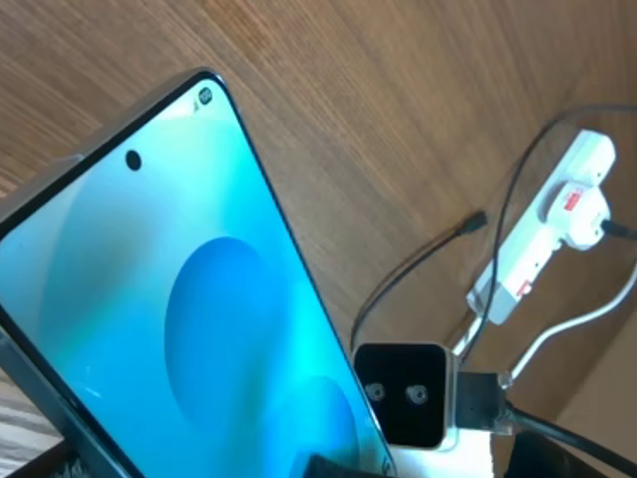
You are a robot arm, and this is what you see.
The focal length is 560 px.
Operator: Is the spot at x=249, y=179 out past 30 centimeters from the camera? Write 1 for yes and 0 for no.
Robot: 0
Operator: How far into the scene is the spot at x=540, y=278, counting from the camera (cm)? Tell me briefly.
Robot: Looks like 60.8 centimeters.
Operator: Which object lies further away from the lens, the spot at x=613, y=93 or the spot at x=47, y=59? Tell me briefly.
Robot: The farther one is the spot at x=613, y=93.
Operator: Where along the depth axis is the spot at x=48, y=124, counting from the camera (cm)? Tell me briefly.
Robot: Maybe 25.5 centimeters.
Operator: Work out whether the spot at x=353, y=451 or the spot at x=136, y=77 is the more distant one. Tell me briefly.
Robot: The spot at x=136, y=77 lies farther out.
